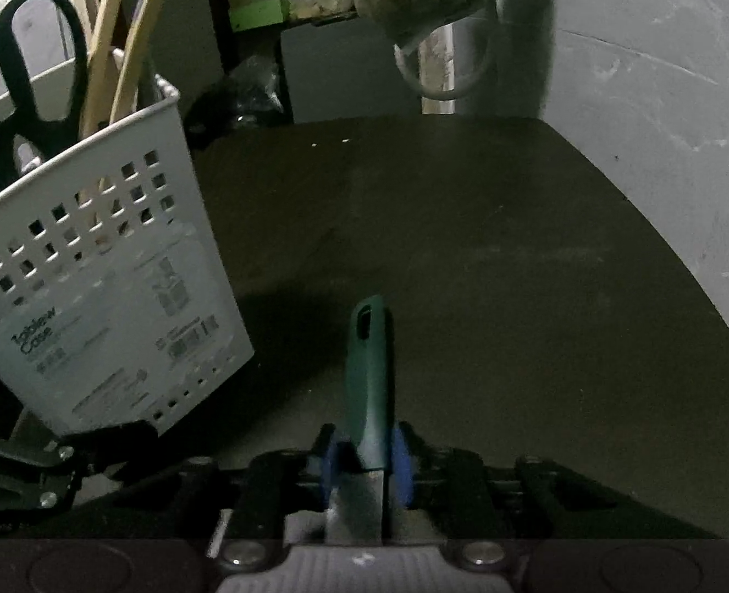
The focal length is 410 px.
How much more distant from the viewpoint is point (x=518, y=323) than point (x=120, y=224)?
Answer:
Point (x=518, y=323) is farther by 3.6 inches.
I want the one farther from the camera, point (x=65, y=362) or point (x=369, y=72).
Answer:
The more distant is point (x=369, y=72).
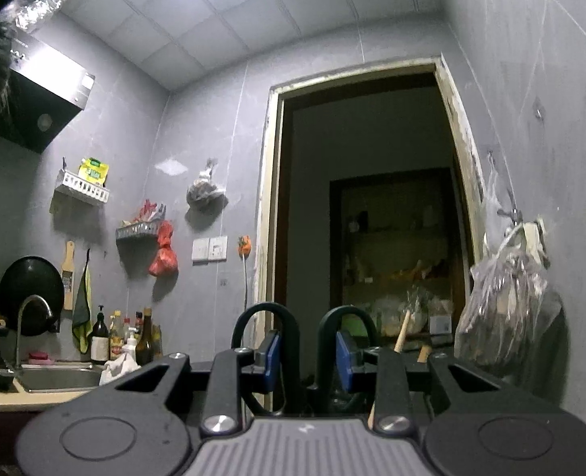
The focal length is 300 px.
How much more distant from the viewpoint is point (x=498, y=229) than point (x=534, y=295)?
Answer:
Point (x=498, y=229) is farther by 9.0 inches.
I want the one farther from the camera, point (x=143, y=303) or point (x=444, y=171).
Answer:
The more distant is point (x=444, y=171).
